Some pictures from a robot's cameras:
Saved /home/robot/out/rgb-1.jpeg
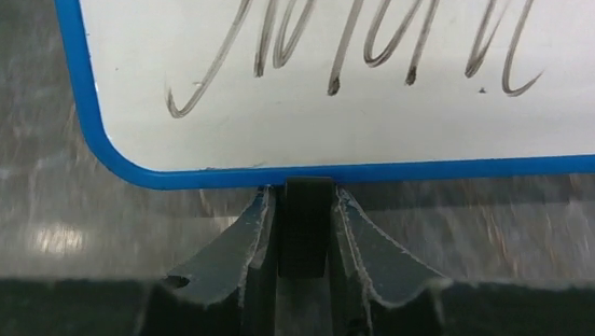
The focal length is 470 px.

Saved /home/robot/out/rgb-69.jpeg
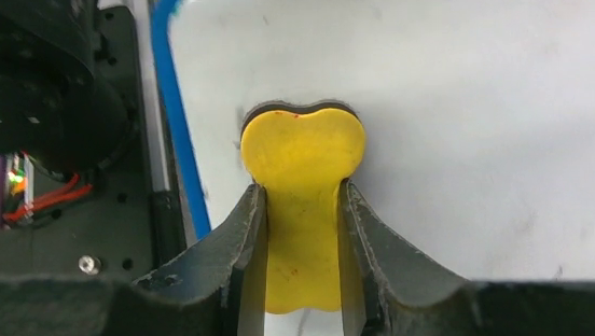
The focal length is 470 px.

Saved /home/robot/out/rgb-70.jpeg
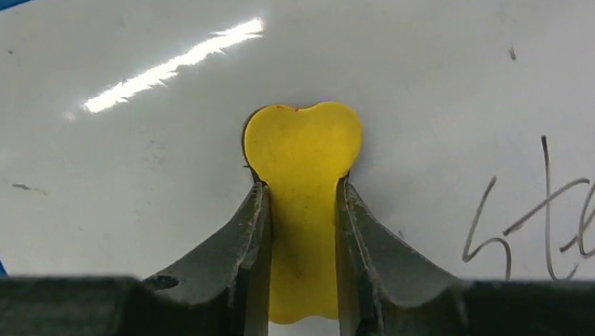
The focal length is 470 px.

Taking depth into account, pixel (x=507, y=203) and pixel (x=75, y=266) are one hundred fifty-two millimetres apart.
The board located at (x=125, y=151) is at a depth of one hundred forty-eight millimetres.
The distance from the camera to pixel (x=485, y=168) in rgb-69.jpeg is one hundred sixty-two millimetres.
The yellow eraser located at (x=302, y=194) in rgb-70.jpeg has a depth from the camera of one hundred forty-four millimetres.
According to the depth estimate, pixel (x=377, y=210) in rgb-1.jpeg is one hundred fifty-eight millimetres from the camera.
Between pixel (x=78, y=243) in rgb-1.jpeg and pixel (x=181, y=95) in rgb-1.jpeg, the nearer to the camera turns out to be pixel (x=181, y=95) in rgb-1.jpeg.
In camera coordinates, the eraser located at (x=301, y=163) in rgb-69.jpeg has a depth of one hundred forty-three millimetres.
